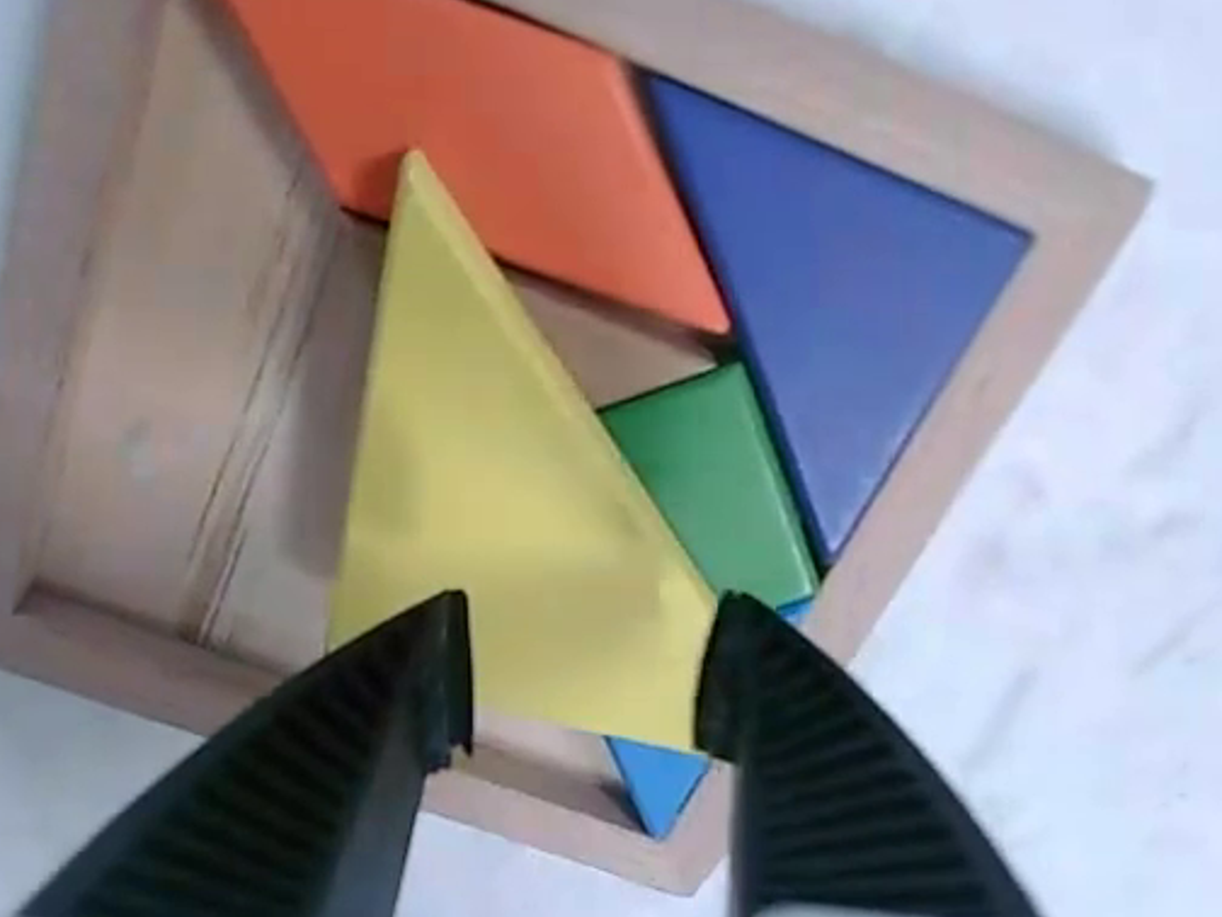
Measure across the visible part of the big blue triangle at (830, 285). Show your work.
Real size ~ 3.2 cm
Endpoints: (732, 321), (1006, 221)
Size in pixels = sqrt((1006 - 732)**2 + (321 - 221)**2) = 292 px
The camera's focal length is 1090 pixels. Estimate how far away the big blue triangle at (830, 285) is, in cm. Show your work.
Depth = focal length * real size / size in pixels = 1090 * 3.2 / 292 = 11.9 cm
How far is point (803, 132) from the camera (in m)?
0.12
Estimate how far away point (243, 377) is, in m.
0.14
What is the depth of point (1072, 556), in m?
0.15
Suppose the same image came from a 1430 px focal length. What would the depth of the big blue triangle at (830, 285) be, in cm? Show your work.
Depth = focal length * real size / size in pixels = 1430 * 3.2 / 292 = 15.7 cm
